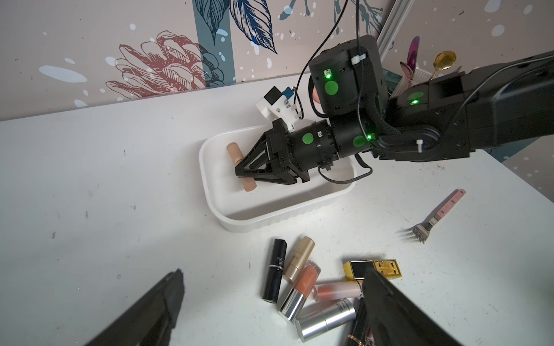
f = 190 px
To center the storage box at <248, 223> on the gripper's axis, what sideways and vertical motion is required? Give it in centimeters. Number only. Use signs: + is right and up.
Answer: -3.6, -10.3
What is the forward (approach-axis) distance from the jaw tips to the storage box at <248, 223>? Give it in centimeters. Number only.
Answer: 15.4
